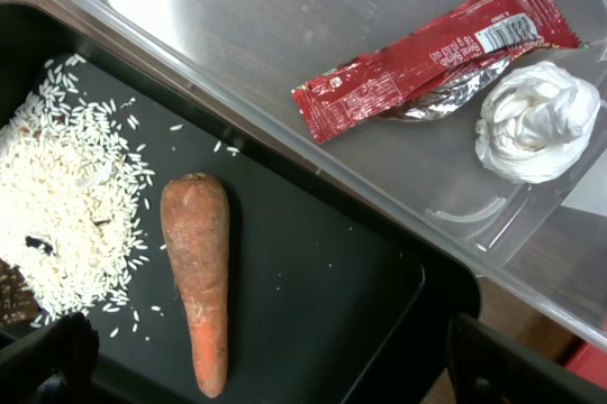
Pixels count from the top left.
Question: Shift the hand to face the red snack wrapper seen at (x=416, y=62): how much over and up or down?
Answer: 7.1 cm right / 5.6 cm up

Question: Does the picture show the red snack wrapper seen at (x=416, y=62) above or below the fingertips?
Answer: Above

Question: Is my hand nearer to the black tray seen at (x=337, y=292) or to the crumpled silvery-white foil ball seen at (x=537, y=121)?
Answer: The black tray

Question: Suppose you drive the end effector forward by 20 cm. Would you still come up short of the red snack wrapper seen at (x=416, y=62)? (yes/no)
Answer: No

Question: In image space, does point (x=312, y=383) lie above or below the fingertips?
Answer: Below

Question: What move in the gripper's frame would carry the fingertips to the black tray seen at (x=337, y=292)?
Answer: 4.0 cm right / 7.0 cm down / 10.0 cm forward

